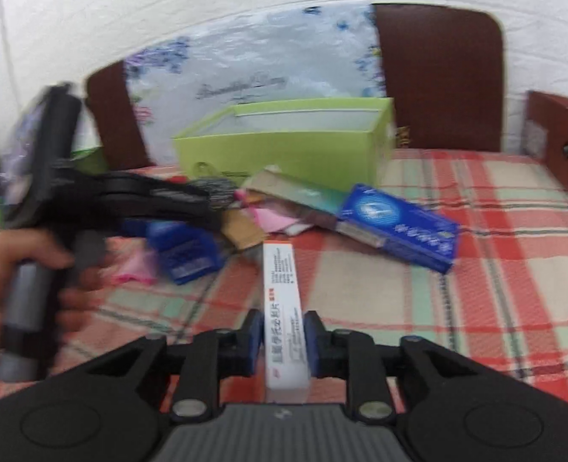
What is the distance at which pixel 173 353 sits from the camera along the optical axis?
85 millimetres

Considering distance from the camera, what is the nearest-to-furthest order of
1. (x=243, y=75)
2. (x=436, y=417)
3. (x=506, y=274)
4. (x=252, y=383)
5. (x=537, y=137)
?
(x=436, y=417)
(x=252, y=383)
(x=506, y=274)
(x=537, y=137)
(x=243, y=75)

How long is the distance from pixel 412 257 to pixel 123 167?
690 mm

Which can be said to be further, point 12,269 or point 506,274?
point 506,274

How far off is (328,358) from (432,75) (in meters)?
0.484

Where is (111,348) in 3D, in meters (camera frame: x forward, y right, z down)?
(0.230, -0.149, 0.100)

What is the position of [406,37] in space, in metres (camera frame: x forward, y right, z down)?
(0.396, 0.188, -0.300)

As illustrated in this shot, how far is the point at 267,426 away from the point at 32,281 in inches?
6.01

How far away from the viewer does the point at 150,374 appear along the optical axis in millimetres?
70

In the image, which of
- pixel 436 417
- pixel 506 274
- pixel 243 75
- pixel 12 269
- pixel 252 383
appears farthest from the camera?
pixel 243 75

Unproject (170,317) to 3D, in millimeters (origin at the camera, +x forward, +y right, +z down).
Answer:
(255, -99, 75)

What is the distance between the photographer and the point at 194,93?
53.9 centimetres

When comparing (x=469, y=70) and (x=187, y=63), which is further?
(x=187, y=63)

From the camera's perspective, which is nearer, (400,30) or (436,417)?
(436,417)

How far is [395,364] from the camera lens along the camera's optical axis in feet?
0.278

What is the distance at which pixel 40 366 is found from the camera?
0.124 m

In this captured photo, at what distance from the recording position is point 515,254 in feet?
0.807

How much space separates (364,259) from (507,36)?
18.10 inches

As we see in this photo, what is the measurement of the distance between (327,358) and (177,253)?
218 millimetres

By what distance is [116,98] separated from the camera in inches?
23.15

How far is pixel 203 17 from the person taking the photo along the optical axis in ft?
1.550

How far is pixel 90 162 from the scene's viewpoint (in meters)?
0.652

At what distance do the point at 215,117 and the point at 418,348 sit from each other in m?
0.499
